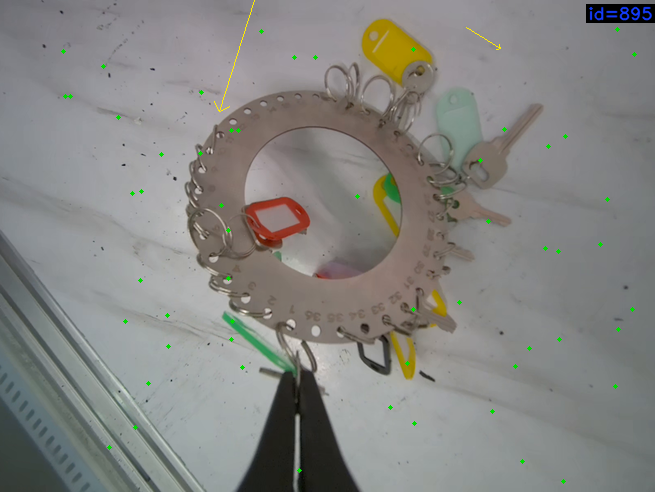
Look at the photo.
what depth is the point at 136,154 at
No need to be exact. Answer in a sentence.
The photo places the point at 136,154 at a depth of 8 inches.
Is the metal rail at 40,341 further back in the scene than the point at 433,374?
yes
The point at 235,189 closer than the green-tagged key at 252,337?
yes
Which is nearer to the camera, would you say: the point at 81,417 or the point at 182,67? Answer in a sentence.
Of the point at 81,417 and the point at 182,67, the one in front from the camera's view is the point at 182,67.
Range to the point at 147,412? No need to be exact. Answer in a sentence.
Seen from the camera, the point at 147,412 lies at a depth of 9 inches.
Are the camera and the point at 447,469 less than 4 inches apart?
no
